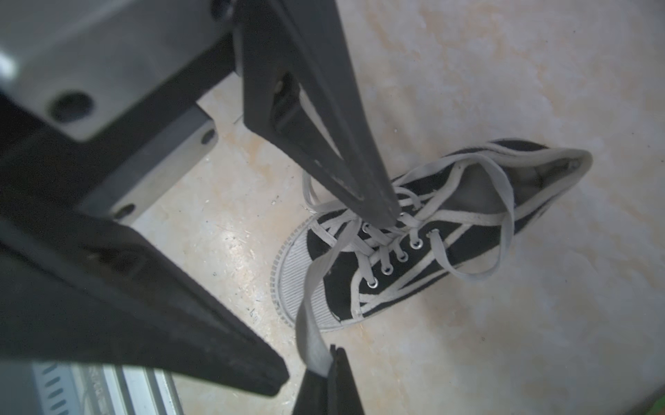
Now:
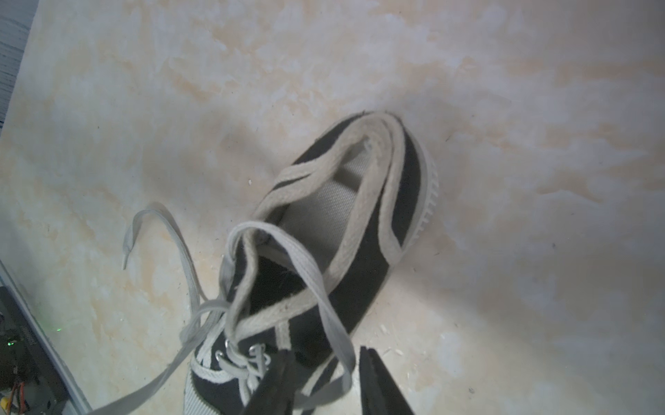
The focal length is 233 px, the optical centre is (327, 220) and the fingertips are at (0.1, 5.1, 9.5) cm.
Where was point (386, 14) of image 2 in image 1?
[543, 96]
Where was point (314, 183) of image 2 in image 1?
[522, 163]
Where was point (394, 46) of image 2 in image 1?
[539, 118]
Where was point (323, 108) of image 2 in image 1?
[476, 120]
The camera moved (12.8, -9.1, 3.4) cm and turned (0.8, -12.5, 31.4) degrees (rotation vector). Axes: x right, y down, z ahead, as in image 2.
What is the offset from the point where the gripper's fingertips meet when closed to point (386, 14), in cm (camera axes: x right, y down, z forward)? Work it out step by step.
Match in image 1: (543, 96)
Lens distortion: small
Corrected for the turn = (543, 96) rotated by (-0.8, 12.5, -31.4) degrees = (526, -56)
Parallax in x = 526 - 386 = 140 px
Pixels from centre = 526 - 327 = 199 px
Depth = (focal length · move right - pixels from centre · move ahead) / parallax = (233 · 12.8 - 199 · 3.4) / 140 = (2982.4 - 676.6) / 140 = 2305.8 / 140 = 16.5 cm
Right of the camera ≈ 4.1 cm
Down from the camera ≈ -13.7 cm
Offset = (right, down, depth) - fingertips = (4.1, -13.7, 16.5) - (0.1, 5.1, 9.5) = (4.0, -18.8, 7.0) cm
Between the fingers? no
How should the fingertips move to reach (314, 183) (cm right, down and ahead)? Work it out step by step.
Match in image 1: (522, 163)
Lens distortion: small
Corrected for the turn = (522, 163) rotated by (-0.8, 12.5, -31.4) degrees = (547, 26)
Parallax in x = 547 - 314 = 233 px
Pixels from centre = 547 - 327 = 220 px
Depth = (focal length · move right - pixels from centre · move ahead) / parallax = (233 · 12.8 - 220 · 3.4) / 233 = (2982.4 - 748) / 233 = 2234.4 / 233 = 9.6 cm
Right of the camera = (x - centre x) · depth / focal length = (314 - 327) · 9.6 / 233 = -0.5 cm
Down from the camera = (y - centre y) · depth / focal length = (183 - 220) · 9.6 / 233 = -1.5 cm
Offset = (right, down, depth) - fingertips = (-0.5, -1.5, 9.6) - (0.1, 5.1, 9.5) = (-0.6, -6.6, 0.1) cm
Between the fingers? no
